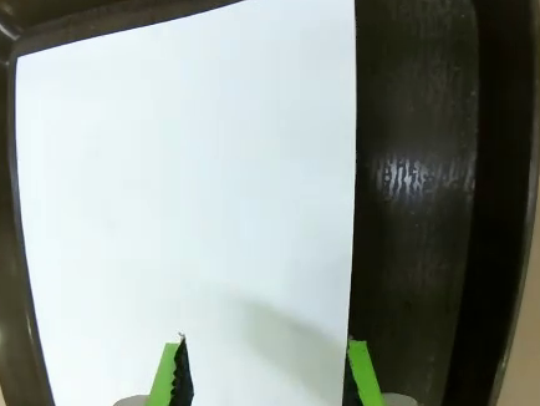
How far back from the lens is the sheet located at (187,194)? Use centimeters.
Somewhere near 19.9 cm.
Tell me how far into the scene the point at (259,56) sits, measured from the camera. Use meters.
Maybe 0.176 m.
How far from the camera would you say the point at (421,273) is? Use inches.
Somewhere near 6.5 in.
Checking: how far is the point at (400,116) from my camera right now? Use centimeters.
It's roughly 16.0 cm from the lens.
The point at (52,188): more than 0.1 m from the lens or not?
Yep
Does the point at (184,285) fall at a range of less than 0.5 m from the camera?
Yep
